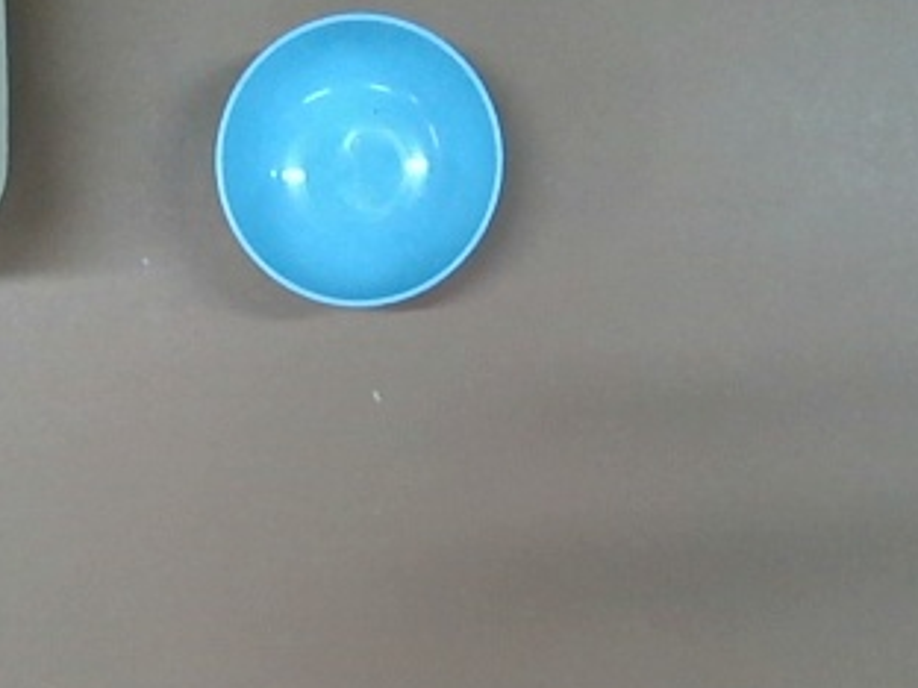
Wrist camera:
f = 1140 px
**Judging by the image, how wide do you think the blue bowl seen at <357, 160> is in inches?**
5

